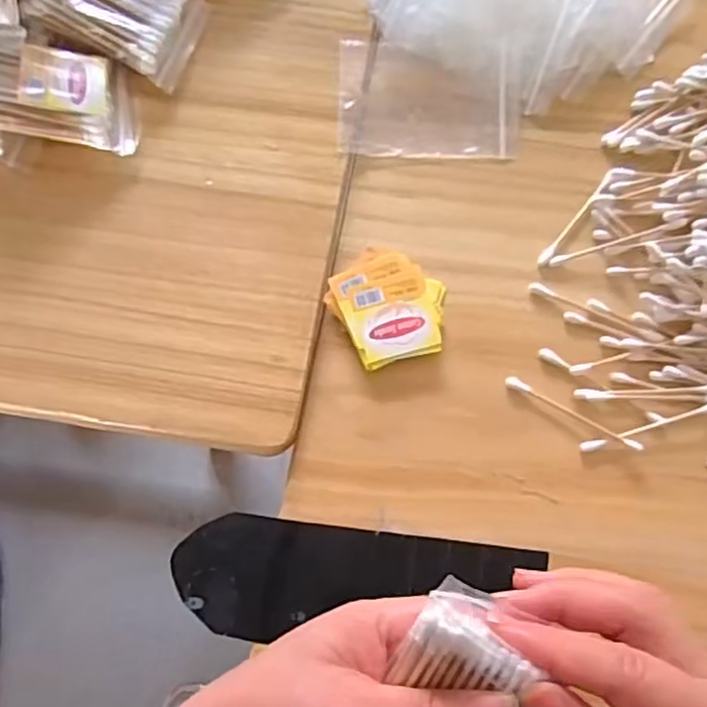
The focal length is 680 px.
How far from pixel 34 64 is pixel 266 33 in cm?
13.2

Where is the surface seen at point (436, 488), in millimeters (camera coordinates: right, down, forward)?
(41, 69, 334)

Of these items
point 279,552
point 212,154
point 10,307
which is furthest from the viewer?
point 212,154

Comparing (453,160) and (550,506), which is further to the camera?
(453,160)

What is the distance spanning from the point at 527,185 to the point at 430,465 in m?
0.170

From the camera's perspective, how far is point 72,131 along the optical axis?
14.88 inches

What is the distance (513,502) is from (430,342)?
0.091 metres

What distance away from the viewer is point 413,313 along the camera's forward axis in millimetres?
360

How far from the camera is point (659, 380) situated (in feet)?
1.170

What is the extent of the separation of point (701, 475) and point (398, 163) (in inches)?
9.09

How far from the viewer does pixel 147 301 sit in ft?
1.191

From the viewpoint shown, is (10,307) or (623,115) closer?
(10,307)

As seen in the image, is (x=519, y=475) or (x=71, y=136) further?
(x=71, y=136)

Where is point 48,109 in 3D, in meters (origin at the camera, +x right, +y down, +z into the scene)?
(-0.162, -0.125, 0.375)

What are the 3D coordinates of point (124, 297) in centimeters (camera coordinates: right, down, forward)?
(-12.2, -2.7, 36.4)

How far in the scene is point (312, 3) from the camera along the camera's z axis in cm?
43.9

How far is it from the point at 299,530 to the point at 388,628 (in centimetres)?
9.4

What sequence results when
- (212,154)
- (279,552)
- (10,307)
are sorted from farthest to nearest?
(212,154) → (10,307) → (279,552)

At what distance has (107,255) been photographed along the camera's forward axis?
0.376 m

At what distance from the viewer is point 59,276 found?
0.371 metres

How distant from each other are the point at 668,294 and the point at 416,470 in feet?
0.539

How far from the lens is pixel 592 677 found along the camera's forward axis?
212 millimetres

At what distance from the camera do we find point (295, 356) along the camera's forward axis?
35.3cm
